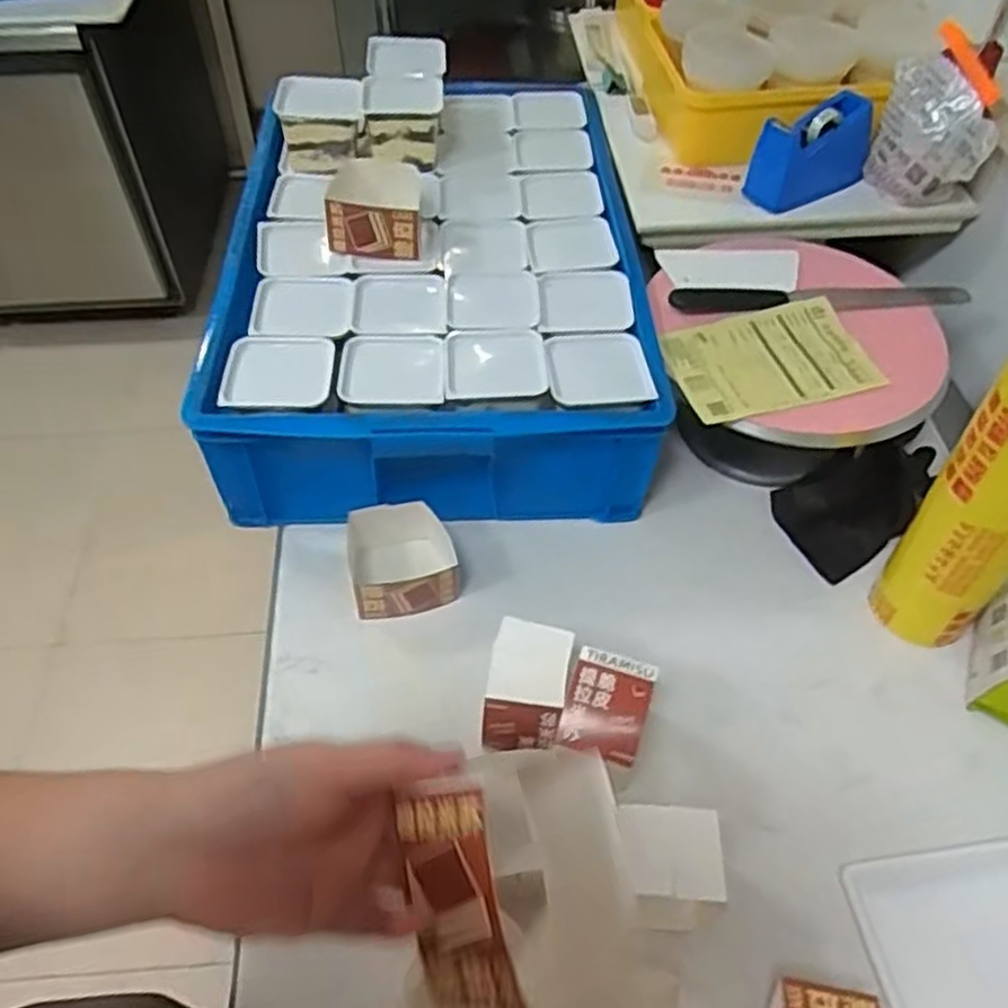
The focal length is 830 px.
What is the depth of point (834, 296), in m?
0.84
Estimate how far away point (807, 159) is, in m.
0.91
